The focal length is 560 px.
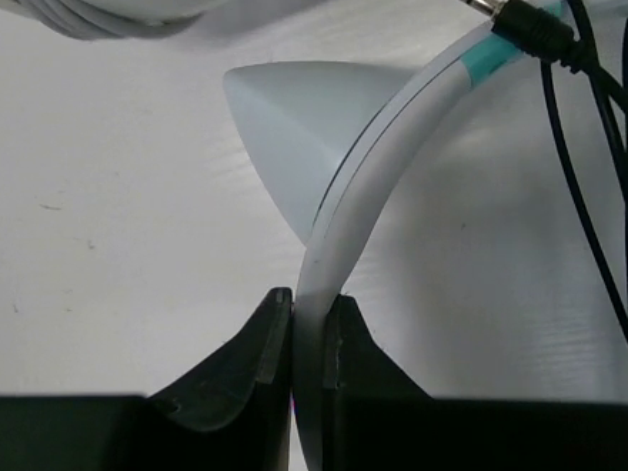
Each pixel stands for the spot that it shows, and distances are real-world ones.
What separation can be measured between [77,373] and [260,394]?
8.09 inches

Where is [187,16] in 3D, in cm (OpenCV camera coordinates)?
(-3.6, -6.3, 16.3)

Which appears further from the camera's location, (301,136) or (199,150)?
(199,150)

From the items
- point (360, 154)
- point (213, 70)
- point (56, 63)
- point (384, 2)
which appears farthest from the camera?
point (56, 63)

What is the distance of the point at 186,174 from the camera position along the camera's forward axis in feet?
0.722

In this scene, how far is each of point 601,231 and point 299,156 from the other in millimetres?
103

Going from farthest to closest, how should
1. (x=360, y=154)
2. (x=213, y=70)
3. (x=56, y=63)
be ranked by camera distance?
(x=56, y=63) > (x=213, y=70) > (x=360, y=154)

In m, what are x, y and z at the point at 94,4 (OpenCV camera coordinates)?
(-0.056, -0.059, 0.146)

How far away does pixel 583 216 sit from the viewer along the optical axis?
0.177 m

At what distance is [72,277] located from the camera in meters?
0.250

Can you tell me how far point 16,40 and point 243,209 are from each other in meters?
0.117

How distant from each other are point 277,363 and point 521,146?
120 mm

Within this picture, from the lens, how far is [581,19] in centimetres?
11.4

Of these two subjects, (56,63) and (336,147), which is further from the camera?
(56,63)

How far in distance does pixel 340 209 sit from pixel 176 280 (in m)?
0.126

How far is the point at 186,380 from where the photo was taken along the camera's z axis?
90 millimetres

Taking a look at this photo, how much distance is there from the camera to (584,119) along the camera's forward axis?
17.1 centimetres

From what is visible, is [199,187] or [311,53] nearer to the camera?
[311,53]

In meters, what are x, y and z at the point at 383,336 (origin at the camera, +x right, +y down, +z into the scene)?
(0.026, 0.038, 0.209)

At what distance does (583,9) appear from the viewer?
4.51 inches

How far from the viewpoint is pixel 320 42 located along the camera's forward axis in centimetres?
19.2

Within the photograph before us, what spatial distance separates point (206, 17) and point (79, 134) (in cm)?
7.4

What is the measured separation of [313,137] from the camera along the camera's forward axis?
5.63 inches
